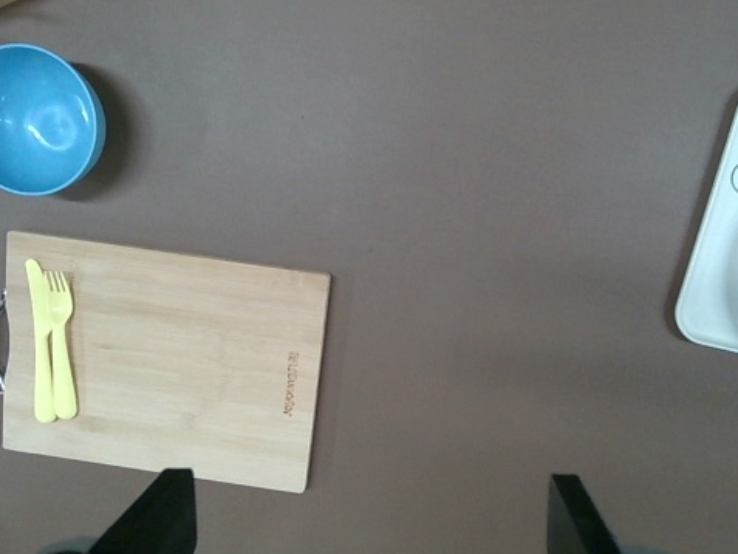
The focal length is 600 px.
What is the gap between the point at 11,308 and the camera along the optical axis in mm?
643

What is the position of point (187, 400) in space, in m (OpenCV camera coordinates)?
(-0.189, 0.129, 0.641)

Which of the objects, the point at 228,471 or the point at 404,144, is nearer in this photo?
the point at 404,144

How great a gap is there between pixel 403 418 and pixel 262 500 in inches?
7.18

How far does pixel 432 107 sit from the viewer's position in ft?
1.912

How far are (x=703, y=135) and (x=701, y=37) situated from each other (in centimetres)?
9.2

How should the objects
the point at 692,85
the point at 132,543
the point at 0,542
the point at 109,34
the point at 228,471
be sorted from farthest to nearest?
the point at 0,542 → the point at 228,471 → the point at 109,34 → the point at 692,85 → the point at 132,543

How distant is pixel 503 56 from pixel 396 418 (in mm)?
382

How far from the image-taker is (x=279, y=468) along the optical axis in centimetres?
64.6

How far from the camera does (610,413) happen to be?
614 mm

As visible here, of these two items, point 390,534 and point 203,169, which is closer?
point 203,169

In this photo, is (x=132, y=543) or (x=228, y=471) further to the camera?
(x=228, y=471)

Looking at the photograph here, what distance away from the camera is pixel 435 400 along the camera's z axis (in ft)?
2.062

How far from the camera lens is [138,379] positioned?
2.106 feet

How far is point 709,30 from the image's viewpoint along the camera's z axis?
1.798 feet

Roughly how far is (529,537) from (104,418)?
0.477m

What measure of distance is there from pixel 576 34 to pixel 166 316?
19.38 inches

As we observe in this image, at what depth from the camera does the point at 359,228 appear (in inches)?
23.92

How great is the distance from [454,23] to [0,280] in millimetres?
533

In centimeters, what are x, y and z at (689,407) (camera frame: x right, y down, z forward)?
(33.6, 13.8, 60.5)

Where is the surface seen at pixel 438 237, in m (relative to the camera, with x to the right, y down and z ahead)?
(0.071, -0.040, 0.602)

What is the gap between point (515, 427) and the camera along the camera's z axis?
0.625m

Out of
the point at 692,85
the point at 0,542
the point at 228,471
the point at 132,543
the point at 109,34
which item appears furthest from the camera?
the point at 0,542
